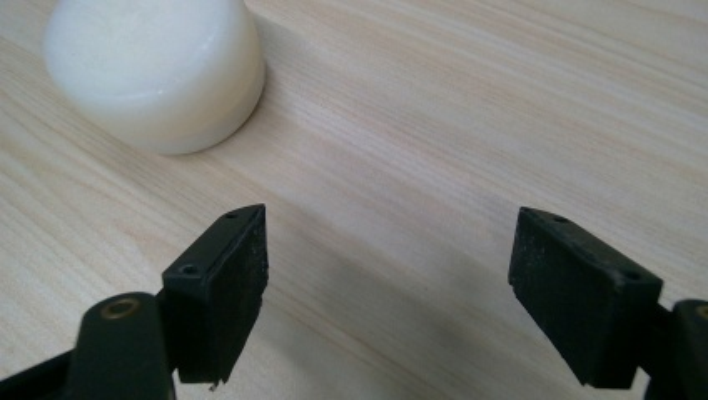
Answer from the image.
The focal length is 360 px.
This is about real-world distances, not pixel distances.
From pixel (478, 359) to pixel (548, 34) it is 127 mm.
From pixel (653, 35) to pixel (578, 359) it is 140 mm.
From pixel (433, 349) to pixel (294, 24) it is 137 mm.
The camera's distance to pixel (428, 82) comes out to 141 mm.
The camera depth at pixel (294, 24) is 152 mm.
The distance between the lens and pixel (548, 34) is 145 mm.
Out of pixel (578, 359) and pixel (653, 35), closest to the camera is pixel (578, 359).
Seen from the camera, pixel (433, 349) lies at a depth of 113 mm.
